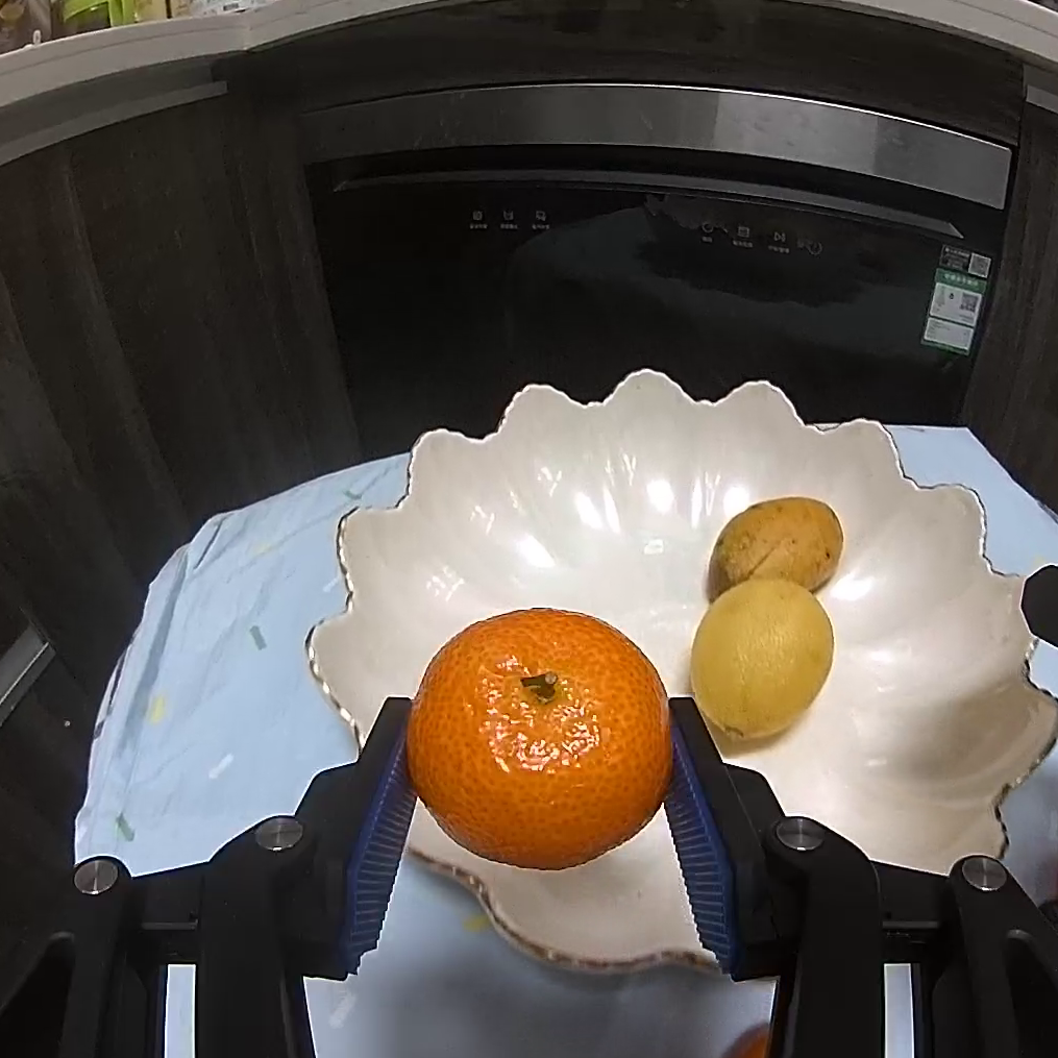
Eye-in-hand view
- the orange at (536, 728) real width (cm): 4.2
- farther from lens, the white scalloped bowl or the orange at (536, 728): white scalloped bowl
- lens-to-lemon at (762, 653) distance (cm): 21.2
